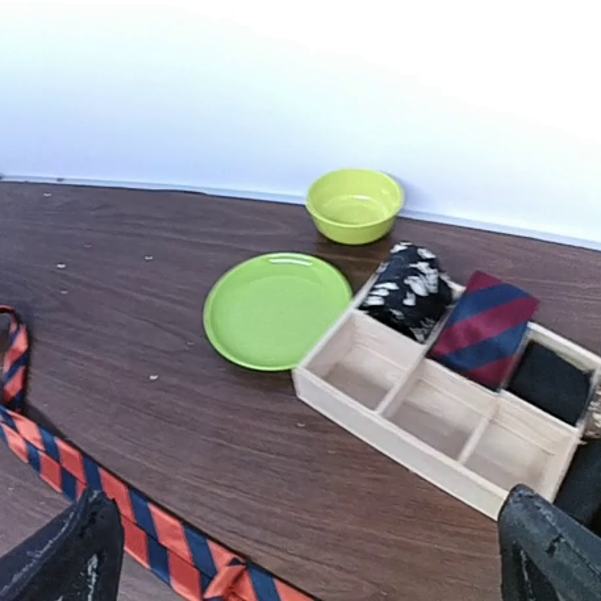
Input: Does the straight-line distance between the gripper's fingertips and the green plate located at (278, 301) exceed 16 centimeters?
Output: Yes.
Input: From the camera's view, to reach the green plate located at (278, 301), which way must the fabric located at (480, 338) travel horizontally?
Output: Left.
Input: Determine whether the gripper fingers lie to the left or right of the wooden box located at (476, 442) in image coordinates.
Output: Left.
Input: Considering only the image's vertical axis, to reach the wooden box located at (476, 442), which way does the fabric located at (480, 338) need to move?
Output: Down.
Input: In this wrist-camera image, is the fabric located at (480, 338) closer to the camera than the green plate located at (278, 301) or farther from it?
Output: Closer.
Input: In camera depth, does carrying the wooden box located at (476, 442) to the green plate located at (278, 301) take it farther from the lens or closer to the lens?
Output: Farther.
